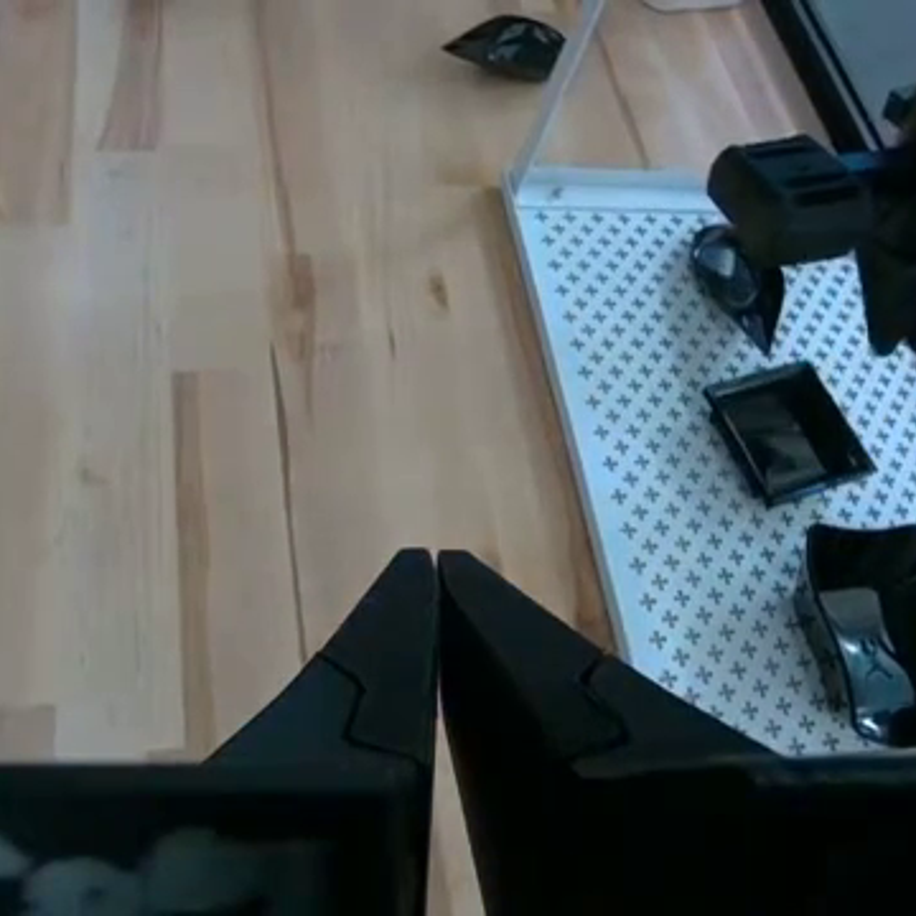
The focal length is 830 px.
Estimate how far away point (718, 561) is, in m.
0.359
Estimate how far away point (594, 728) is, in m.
0.062
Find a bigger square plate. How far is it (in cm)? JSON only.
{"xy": [909, 632], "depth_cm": 34.5}
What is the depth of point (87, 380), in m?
0.348
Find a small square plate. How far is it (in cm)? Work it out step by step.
Pixel: (787, 426)
Endpoints: (754, 372), (820, 490)
Size in pixels = √((820 - 754)² + (490 - 372)²) = 135 px
True size ≈ 6.2 cm
Distance from the camera = focal length · true size / size in pixels = 830 · 6.2 / 135 = 38.1 cm
